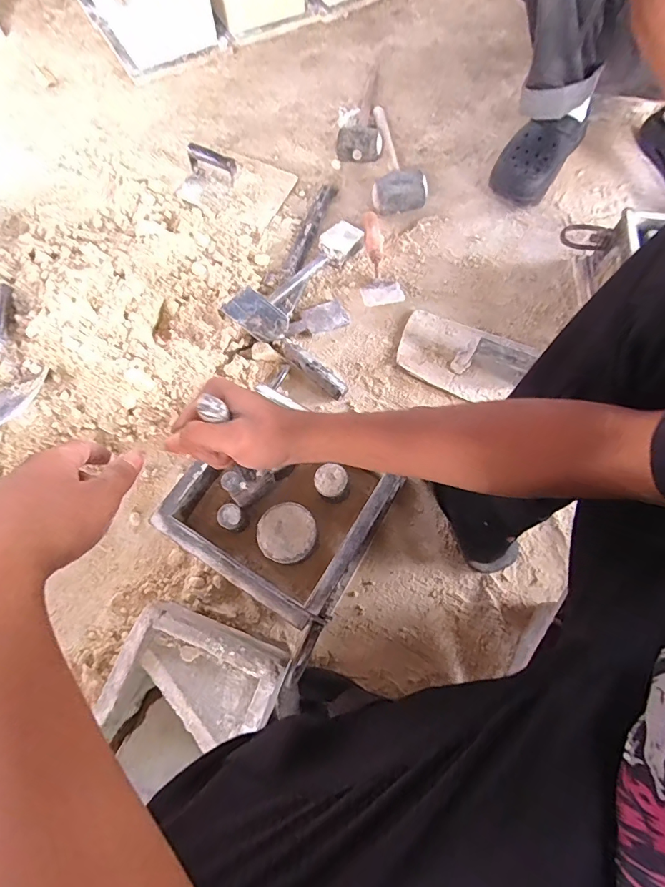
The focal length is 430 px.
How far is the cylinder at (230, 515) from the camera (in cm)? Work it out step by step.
Opposite edges: (216, 517), (247, 517)
True size ≈ 4.2 cm
Size in pixels = 247 - 216 = 31 px
Distance from the camera = focal length × true size / size in pixels = 430 × 4.2 / 31 = 58.3 cm
